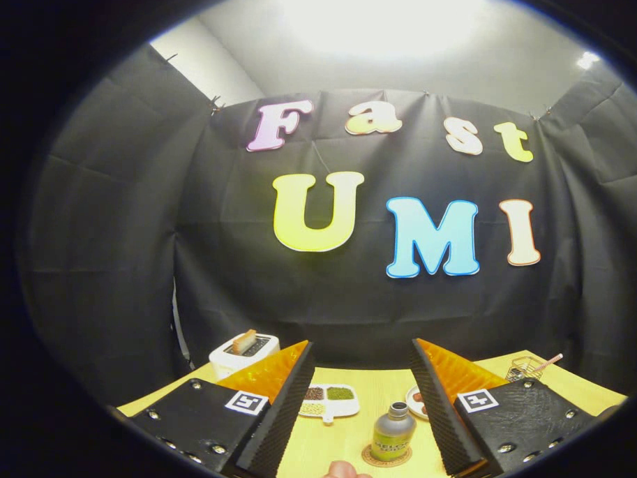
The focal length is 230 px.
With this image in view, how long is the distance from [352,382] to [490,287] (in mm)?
596

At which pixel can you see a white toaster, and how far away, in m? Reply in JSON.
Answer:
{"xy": [248, 356], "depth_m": 0.429}

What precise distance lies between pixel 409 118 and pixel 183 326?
1.39 m

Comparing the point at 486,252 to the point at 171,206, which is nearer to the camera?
the point at 486,252

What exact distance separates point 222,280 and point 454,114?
49.40 inches

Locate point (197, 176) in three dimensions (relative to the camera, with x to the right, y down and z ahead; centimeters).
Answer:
(-55.4, -31.8, 88.7)

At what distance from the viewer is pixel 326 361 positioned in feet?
2.22

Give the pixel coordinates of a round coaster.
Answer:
(377, 462)

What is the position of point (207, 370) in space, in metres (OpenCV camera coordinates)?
(-0.387, 0.462, 0.556)

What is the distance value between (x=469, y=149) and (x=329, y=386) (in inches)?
42.73

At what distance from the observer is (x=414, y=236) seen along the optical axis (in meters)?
0.69

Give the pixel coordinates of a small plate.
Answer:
(417, 400)

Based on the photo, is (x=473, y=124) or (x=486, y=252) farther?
(x=473, y=124)

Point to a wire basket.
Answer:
(525, 368)

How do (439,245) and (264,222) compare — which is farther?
(264,222)

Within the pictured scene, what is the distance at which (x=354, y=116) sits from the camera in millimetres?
828

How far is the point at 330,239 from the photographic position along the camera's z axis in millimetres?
734

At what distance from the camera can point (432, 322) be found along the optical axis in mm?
638

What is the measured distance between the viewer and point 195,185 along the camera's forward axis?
879mm

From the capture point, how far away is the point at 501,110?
2.357ft

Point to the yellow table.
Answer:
(335, 446)

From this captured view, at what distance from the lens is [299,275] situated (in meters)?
0.74

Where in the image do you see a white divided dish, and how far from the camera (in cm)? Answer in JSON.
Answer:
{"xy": [328, 400], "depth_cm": 42.6}
